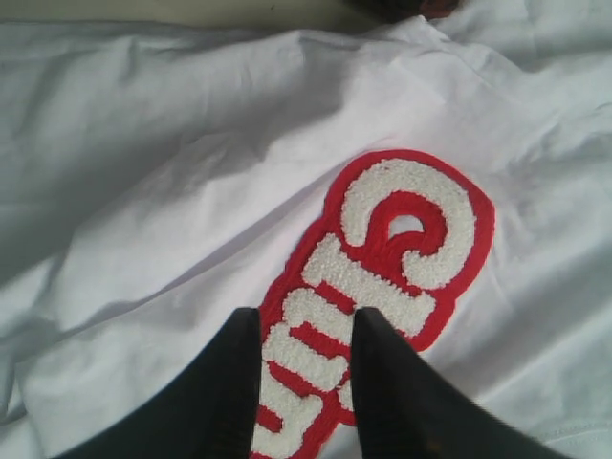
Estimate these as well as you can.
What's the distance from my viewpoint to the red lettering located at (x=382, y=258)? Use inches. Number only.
10.0
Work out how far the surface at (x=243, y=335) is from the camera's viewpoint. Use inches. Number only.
3.9
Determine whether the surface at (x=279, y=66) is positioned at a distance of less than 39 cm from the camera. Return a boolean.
true
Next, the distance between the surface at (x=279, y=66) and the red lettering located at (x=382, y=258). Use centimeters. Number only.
12.7
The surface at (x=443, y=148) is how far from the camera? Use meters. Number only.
0.261
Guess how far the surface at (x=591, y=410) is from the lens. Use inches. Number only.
9.4
